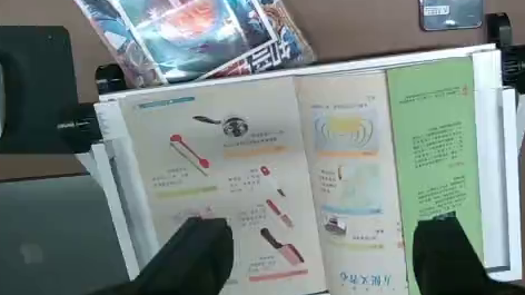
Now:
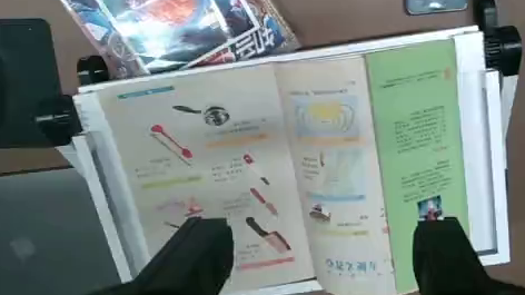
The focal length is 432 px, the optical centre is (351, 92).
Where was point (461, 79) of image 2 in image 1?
[478, 96]
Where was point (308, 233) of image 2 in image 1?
[322, 246]
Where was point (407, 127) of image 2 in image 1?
[425, 142]
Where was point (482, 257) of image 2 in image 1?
[493, 271]
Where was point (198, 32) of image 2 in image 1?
[216, 43]
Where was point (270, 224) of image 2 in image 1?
[285, 236]
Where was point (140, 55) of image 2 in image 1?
[159, 64]
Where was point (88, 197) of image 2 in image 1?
[99, 205]
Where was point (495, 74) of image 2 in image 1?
[511, 91]
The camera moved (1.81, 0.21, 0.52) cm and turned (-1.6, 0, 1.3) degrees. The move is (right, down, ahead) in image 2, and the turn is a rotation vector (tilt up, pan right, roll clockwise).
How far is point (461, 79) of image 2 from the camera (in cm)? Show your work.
Same point in image 1: (478, 96)
Lens distortion: small
With the camera's turn undone = (478, 96) rotated by (1.6, 0, -1.3) degrees = (478, 81)
Disparity in x = 478 − 461 = 17 px
Pixels from centre = 478 − 351 = 127 px
Depth = (focal length × move right − pixels from centre × move ahead) / disparity = (432 × 1.81 − 127 × 0.52) / 17 = (781.92 − 66.04) / 17 = 715.88 / 17 = 42.1 cm
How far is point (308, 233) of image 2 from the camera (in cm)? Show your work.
Same point in image 1: (322, 246)
Lens distortion: small
With the camera's turn undone = (322, 246) rotated by (1.6, 0, -1.3) degrees = (326, 233)
Disparity in x = 326 − 308 = 18 px
Pixels from centre = 326 − 351 = -25 px
Depth = (focal length × move right − pixels from centre × move ahead) / disparity = (432 × 1.81 − (-25) × 0.52) / 18 = (781.92 − (-13)) / 18 = 794.92 / 18 = 44.2 cm
